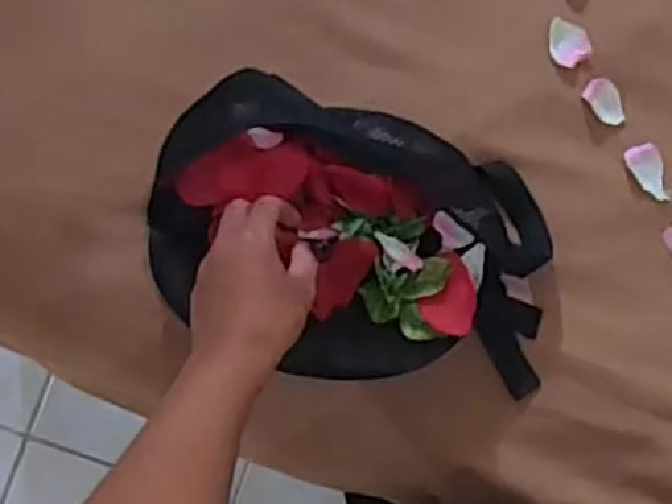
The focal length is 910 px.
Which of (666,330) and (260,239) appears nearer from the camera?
(260,239)

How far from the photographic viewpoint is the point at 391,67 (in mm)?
730

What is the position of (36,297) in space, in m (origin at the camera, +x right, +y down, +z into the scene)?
(-0.261, 0.040, 0.793)

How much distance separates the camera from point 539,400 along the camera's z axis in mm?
712

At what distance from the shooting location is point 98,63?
693 millimetres

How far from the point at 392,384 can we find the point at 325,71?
0.829ft

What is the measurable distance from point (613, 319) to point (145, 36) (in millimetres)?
427

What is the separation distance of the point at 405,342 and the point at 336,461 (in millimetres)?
164

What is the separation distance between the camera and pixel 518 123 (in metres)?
0.717

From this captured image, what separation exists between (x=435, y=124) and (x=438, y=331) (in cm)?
16.9

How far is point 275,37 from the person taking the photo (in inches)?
28.69

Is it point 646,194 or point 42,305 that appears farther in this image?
point 42,305

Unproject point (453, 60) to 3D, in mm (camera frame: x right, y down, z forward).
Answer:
(94, -153, 728)

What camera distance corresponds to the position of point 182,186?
69.0cm

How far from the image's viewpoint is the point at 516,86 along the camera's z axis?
720mm

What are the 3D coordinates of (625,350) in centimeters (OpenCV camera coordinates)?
(22.9, 7.8, 72.0)

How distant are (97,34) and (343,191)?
0.222 metres

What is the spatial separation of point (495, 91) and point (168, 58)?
0.851ft

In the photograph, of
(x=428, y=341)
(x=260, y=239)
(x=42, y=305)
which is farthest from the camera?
(x=42, y=305)

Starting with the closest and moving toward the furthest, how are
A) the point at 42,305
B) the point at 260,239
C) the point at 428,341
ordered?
the point at 260,239 < the point at 428,341 < the point at 42,305

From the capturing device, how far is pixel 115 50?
2.283ft

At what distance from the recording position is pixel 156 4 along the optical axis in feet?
2.311
